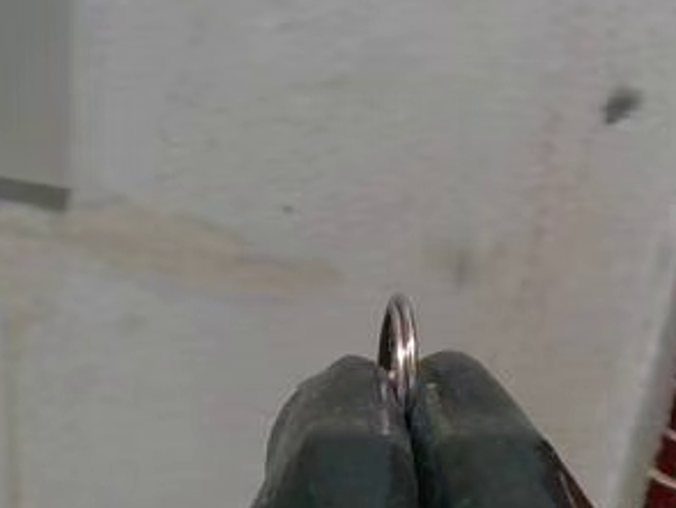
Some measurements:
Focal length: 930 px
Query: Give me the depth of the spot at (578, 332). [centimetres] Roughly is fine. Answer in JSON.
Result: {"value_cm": 42}
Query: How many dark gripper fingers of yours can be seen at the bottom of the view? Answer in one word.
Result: Two
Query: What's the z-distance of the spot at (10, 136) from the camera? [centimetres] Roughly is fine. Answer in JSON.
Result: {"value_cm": 43}
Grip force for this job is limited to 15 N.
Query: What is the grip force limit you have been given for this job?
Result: The grip force limit is 15 N.
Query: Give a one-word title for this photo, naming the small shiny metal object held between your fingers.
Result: Ring
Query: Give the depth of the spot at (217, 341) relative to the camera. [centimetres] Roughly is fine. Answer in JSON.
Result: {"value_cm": 44}
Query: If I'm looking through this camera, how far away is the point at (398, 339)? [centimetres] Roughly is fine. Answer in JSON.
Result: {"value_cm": 10}
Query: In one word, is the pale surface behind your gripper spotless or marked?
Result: Marked
